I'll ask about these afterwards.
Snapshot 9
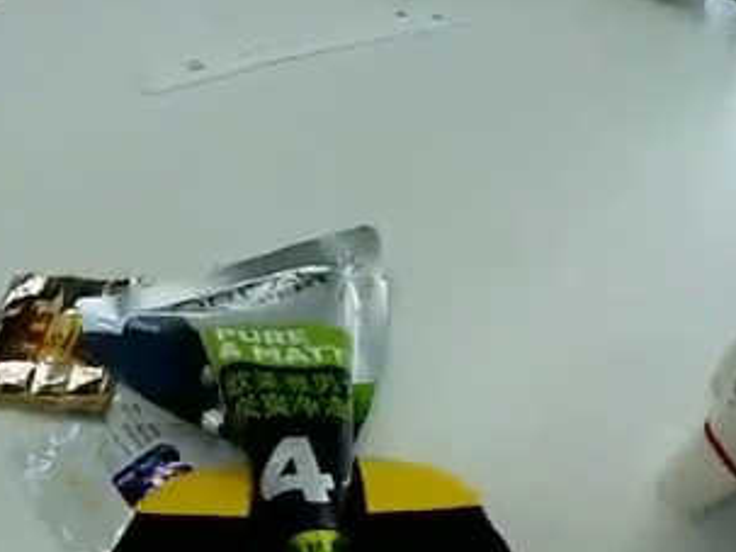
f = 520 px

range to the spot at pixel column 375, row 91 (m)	0.314
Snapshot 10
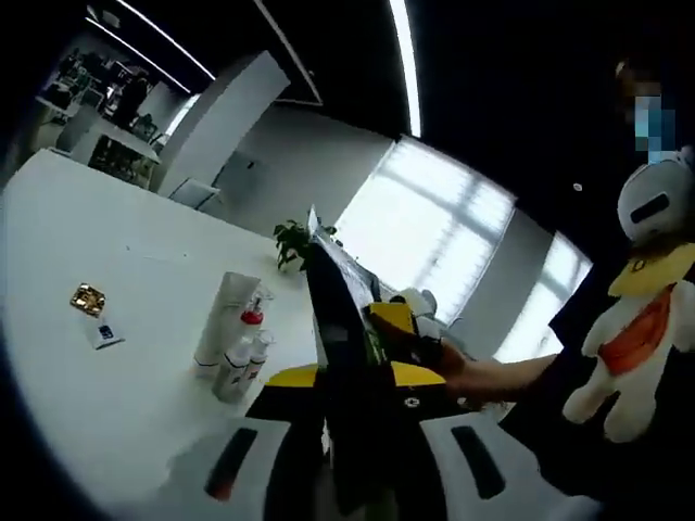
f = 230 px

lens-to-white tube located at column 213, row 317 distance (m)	0.246
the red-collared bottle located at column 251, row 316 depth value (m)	0.303
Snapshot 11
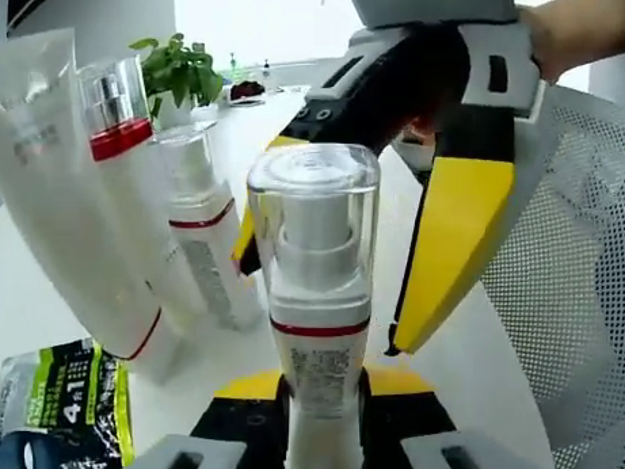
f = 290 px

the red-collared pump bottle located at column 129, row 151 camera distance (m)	0.115
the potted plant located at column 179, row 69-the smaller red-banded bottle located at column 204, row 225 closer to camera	smaller red-banded bottle
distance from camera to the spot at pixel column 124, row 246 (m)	0.118
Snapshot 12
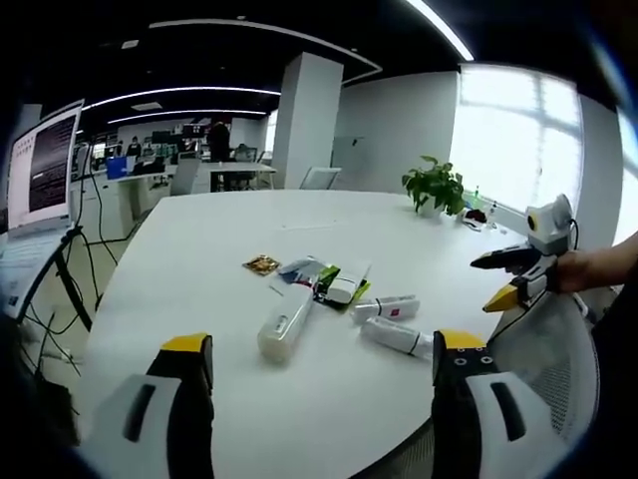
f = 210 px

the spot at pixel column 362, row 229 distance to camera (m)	0.740
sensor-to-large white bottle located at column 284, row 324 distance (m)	0.242
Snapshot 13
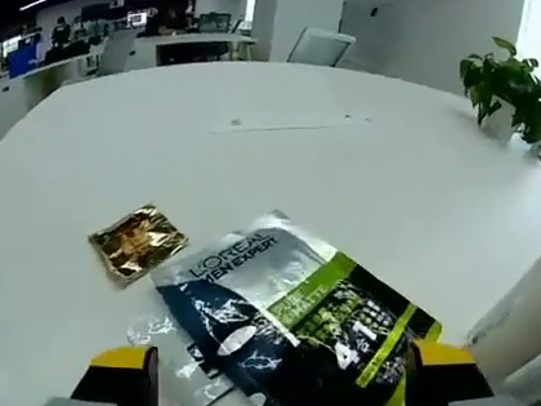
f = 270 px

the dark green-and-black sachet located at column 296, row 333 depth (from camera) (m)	0.140
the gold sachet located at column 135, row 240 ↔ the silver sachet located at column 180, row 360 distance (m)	0.101
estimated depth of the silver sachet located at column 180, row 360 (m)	0.124
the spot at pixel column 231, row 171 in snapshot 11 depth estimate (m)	0.406
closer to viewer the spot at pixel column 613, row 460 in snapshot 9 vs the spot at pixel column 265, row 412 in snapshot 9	spot at pixel column 265, row 412 in snapshot 9
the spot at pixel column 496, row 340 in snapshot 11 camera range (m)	0.146
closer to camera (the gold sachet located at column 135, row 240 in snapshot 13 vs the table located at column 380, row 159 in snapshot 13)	gold sachet
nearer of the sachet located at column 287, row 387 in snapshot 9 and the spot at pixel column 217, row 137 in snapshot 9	sachet located at column 287, row 387 in snapshot 9
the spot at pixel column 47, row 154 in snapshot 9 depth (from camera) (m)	0.252
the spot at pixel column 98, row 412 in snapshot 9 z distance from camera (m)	0.146
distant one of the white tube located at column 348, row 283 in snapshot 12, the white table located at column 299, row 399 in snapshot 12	white tube
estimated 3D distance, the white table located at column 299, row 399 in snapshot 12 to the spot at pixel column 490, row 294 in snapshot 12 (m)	0.510
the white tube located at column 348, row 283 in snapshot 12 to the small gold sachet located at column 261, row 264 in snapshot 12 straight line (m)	0.194
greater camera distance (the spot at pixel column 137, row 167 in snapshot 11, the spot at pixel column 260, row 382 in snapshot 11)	spot at pixel column 137, row 167 in snapshot 11
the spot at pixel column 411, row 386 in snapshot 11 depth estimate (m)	0.085
